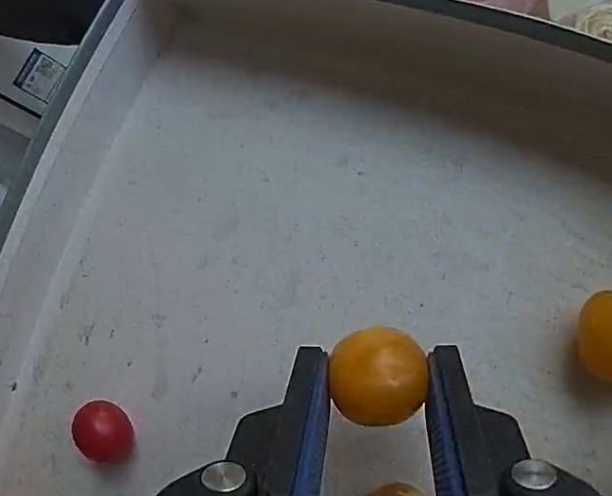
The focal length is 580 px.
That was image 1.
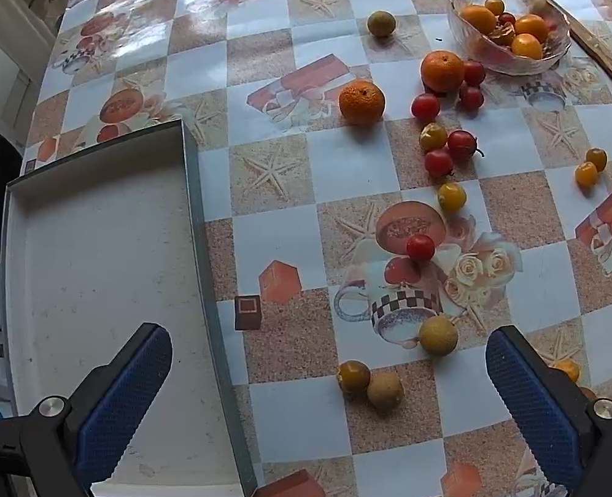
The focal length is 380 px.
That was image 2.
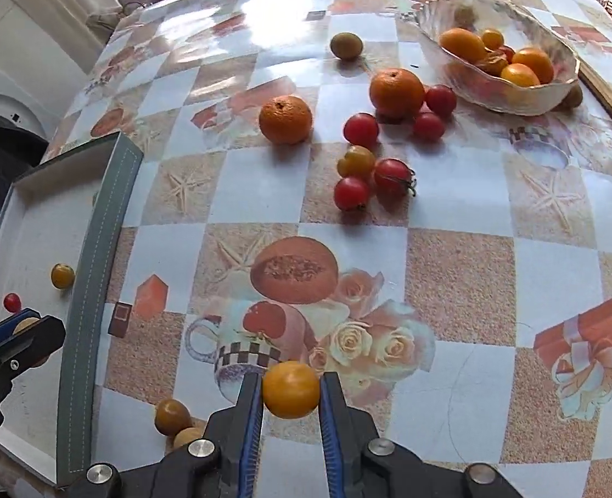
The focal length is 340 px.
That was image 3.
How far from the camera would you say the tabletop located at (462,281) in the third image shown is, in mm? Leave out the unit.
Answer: 174
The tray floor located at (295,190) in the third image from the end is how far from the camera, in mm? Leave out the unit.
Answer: 175
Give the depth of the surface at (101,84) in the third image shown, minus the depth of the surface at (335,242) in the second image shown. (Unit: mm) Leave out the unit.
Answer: 99
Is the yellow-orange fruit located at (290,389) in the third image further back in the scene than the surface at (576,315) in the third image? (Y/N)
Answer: N
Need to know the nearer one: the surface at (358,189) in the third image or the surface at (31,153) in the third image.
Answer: surface at (358,189) in the third image
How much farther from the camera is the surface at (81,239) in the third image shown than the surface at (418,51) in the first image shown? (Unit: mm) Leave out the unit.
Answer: 101
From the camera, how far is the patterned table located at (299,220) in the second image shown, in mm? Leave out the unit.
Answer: 288
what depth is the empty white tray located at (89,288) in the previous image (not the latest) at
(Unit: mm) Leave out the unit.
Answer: 289
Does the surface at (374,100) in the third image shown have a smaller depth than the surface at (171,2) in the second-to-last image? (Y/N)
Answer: Y
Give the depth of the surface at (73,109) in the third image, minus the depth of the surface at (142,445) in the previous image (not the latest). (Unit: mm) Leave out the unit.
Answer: 126
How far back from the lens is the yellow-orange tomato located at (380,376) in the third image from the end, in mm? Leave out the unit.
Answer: 112
